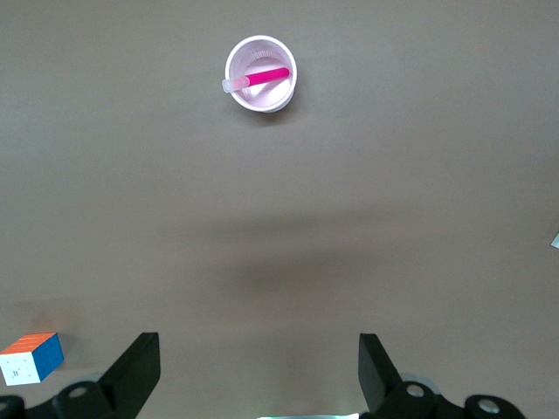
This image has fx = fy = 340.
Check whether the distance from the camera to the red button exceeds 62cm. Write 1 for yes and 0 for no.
red button not found
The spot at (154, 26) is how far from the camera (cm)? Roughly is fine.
50
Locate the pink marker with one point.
(266, 77)
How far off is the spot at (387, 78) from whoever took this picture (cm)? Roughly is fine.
51
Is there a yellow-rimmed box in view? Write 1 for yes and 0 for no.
0
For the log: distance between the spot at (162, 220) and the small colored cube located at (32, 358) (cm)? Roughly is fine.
32
